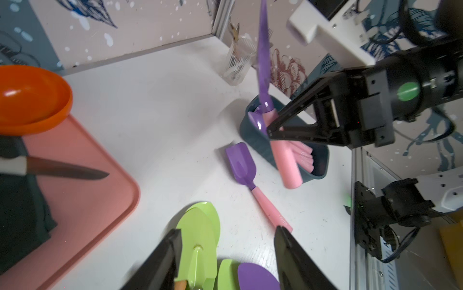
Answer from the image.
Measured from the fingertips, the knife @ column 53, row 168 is 29.5 centimeters away.
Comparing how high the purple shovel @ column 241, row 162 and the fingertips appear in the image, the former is higher.
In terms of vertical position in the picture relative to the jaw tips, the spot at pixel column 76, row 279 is further down.
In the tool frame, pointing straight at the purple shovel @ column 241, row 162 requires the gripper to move down.
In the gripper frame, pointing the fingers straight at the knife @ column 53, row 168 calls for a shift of 25.8 centimeters to the left and 5.3 centimeters down.
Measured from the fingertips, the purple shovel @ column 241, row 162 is 27.2 centimeters away.
